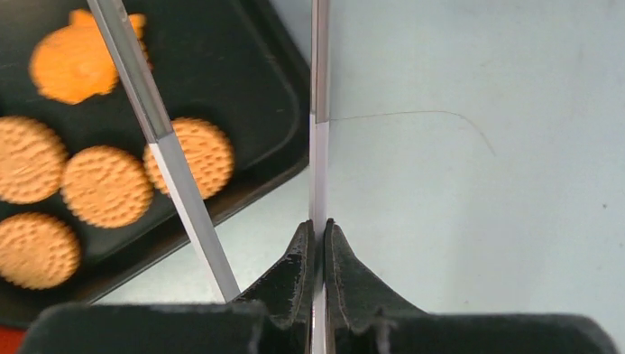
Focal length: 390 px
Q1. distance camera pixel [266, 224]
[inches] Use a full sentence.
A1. The depth of pixel [266, 224] is 9.8 in.

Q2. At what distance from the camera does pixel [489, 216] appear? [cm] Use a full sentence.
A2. From the lens, pixel [489, 216] is about 25.5 cm away.

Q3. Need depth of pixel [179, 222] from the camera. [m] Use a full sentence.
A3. Pixel [179, 222] appears at a camera distance of 0.234 m.

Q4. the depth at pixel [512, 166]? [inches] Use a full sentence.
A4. Pixel [512, 166] sits 9.7 in from the camera.

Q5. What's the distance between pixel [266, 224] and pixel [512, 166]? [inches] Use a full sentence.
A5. The distance separating pixel [266, 224] and pixel [512, 166] is roughly 6.4 in.

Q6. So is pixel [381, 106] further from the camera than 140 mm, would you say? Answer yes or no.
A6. Yes

